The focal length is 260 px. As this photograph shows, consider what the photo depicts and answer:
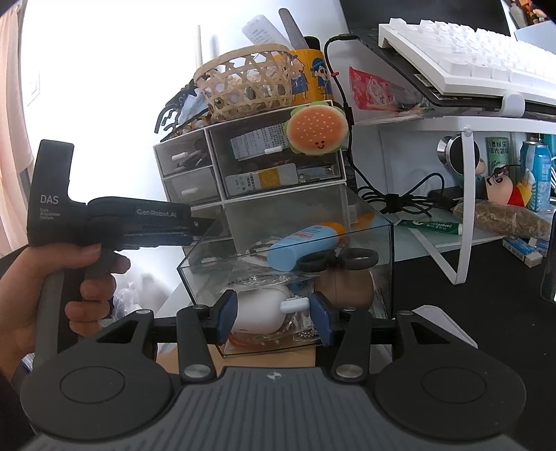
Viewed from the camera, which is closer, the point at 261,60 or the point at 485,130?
the point at 485,130

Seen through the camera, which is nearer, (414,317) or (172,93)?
(414,317)

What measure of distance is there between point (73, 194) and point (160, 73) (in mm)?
386

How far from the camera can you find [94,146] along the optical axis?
45.6 centimetres

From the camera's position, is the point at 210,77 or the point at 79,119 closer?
the point at 210,77

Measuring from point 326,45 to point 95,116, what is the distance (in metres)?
0.495

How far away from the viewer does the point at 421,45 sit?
0.146 m

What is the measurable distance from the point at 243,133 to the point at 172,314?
22.1 cm

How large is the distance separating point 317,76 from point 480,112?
226mm

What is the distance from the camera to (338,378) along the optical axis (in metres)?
0.054

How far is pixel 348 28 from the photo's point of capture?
0.278 meters

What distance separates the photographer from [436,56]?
0.437 ft

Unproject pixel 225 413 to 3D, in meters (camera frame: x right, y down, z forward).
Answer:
(-0.010, 0.037, 0.043)

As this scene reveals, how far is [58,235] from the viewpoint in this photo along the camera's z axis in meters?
0.133

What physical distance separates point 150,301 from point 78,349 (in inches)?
23.71

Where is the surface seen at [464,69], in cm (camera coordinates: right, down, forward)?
(14.0, -12.1, 12.0)

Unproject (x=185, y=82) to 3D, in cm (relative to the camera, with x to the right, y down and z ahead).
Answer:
(-16.0, -27.4, 38.6)

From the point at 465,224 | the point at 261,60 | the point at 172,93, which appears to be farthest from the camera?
the point at 172,93

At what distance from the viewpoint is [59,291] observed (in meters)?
0.140

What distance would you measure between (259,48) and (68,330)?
307mm

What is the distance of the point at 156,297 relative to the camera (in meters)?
0.577

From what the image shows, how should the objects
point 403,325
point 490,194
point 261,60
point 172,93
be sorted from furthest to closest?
point 172,93
point 490,194
point 261,60
point 403,325

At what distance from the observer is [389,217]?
372mm
